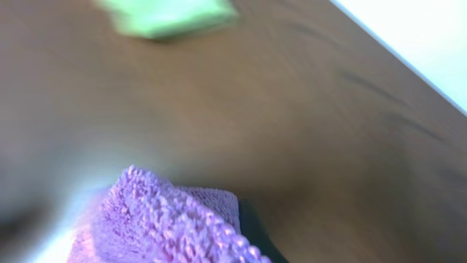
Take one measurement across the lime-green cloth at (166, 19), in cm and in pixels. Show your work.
True span: about 18.3 cm
Endpoints: (112, 19), (233, 19)
Apparent span = 233 - 112 = 121 px
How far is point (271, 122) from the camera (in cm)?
32.6
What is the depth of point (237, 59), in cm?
35.1
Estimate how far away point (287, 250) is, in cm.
28.0
